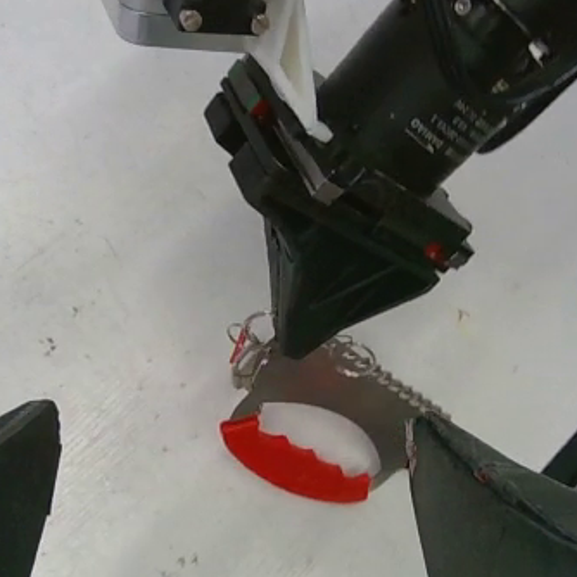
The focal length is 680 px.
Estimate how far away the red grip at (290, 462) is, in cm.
40.5
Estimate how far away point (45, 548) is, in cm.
38.0
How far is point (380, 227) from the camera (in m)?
0.243
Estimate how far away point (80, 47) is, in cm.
45.2
